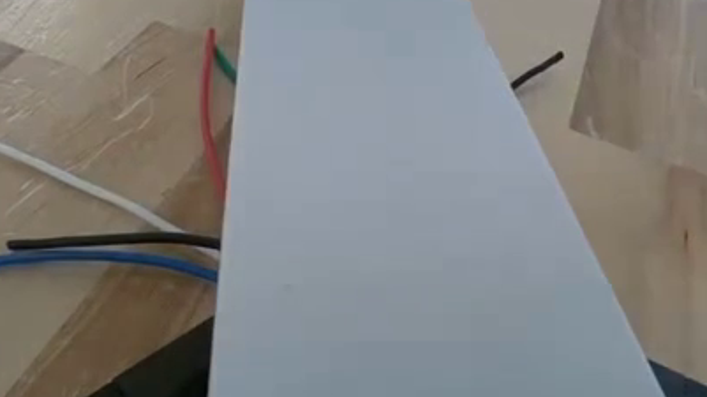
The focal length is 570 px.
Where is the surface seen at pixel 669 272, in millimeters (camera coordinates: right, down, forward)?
(74, 18, 135)

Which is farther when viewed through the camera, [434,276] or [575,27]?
[575,27]

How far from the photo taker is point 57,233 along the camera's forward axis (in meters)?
0.124

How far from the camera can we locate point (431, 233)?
0.271 feet

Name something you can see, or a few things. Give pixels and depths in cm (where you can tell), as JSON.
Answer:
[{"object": "cables", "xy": [120, 240]}, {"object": "flat white strip", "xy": [402, 270], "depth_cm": 7.8}]

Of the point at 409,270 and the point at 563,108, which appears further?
the point at 563,108

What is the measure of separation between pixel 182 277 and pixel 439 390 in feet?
0.235

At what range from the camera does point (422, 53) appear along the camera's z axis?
4.36 inches

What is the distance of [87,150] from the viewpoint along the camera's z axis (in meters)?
0.140

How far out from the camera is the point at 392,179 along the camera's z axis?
89 mm

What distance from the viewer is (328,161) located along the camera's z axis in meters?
0.091

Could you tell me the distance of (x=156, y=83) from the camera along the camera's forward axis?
15.6 cm

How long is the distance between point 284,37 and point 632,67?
0.124 m

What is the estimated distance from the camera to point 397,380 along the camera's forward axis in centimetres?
6.8

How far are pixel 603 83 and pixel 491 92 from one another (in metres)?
0.091

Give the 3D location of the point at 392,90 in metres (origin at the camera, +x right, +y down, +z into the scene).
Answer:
(0.007, -0.019, 0.104)

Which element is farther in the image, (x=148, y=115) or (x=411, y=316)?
(x=148, y=115)

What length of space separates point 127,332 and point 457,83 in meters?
0.080
